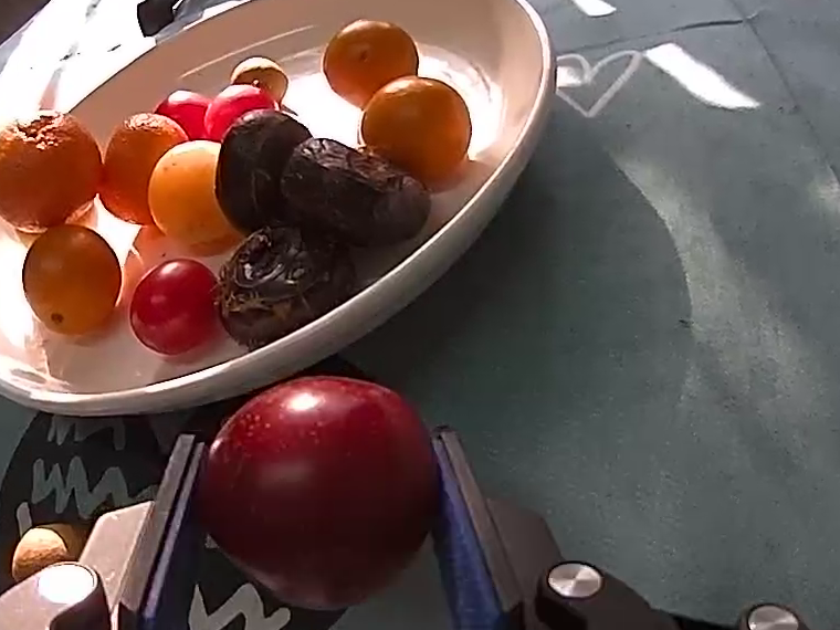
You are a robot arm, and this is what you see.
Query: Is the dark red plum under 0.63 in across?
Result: No
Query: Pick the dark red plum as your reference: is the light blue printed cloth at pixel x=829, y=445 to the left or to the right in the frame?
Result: Right
